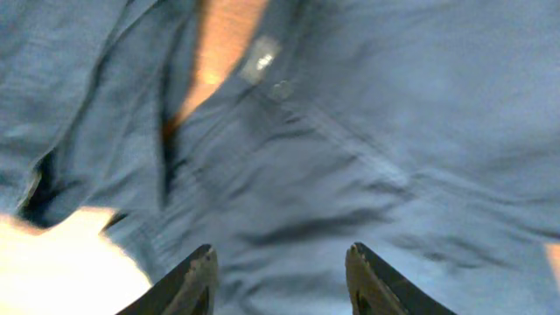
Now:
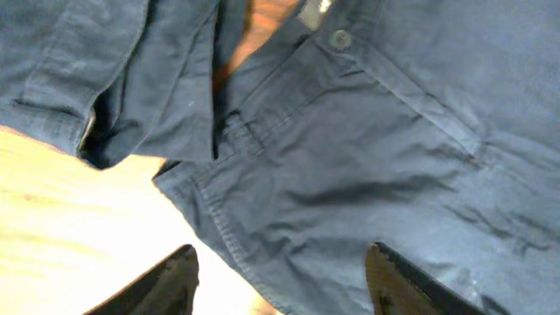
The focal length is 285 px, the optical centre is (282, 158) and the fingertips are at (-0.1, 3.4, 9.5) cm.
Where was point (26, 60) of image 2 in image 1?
out of view
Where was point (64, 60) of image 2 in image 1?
[6, 125]
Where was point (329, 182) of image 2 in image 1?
[277, 222]
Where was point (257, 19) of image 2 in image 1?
[201, 76]
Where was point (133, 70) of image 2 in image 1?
[79, 128]
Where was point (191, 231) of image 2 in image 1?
[144, 279]
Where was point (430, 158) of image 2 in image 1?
[367, 193]
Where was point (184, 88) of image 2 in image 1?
[130, 144]
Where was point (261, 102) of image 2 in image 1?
[207, 152]
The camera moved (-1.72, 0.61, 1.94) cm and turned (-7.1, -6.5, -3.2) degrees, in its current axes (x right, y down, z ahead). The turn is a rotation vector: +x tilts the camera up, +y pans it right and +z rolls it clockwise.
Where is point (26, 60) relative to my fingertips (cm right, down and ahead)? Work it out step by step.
In image 1: out of view, so can't triangulate
Depth ≈ 16.1 cm
Right of the camera ≈ -14.6 cm
Down from the camera ≈ -5.6 cm
Offset = (right, down, depth) - fingertips = (-14.6, -5.6, 16.1) - (-0.1, 3.4, 9.5) = (-14.5, -9.0, 6.6) cm
Between the fingers? no
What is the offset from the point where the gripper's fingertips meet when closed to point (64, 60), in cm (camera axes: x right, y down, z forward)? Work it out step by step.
In image 1: (6, 125)
Lens distortion: small
With the camera's turn undone = (6, 125) rotated by (7.1, 6.5, 3.2) degrees = (60, 80)
Parallax in y = 80 - 60 = 20 px
Pixels from centre = 80 - 158 = -78 px
Depth = (focal length * move down - pixels from centre * move ahead) / parallax = (285 * 0.61 - (-78) * 1.94) / 20 = (173.85 - (-151.32)) / 20 = 325.17 / 20 = 16.3 cm
Right of the camera ≈ -12.7 cm
Down from the camera ≈ -5.6 cm
Offset = (right, down, depth) - fingertips = (-12.7, -5.6, 16.3) - (-0.1, 3.4, 9.5) = (-12.6, -9.0, 6.8) cm
Between the fingers? no
